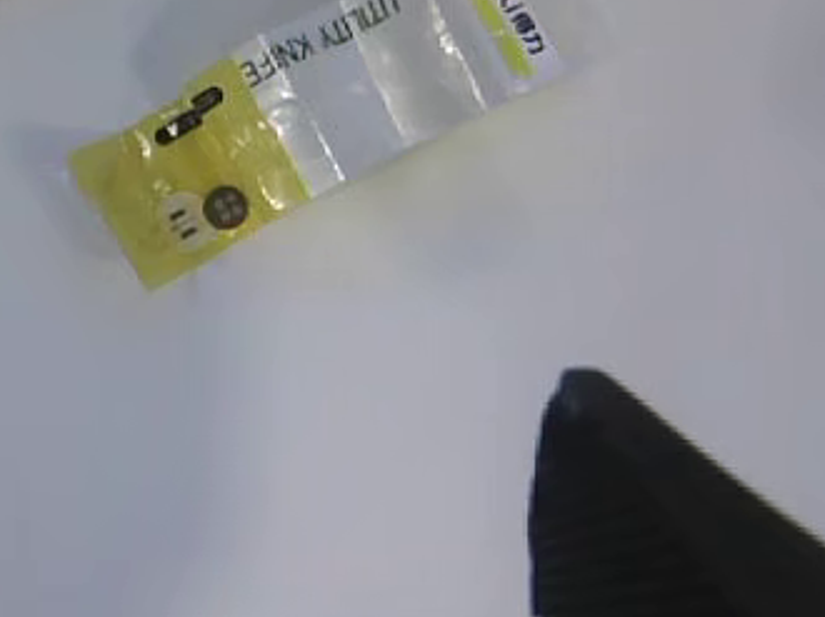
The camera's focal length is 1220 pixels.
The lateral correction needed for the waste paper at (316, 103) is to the right.
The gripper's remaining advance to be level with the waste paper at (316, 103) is 15.8 cm.
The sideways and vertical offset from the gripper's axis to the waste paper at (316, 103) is 2.2 cm right and 3.1 cm down.
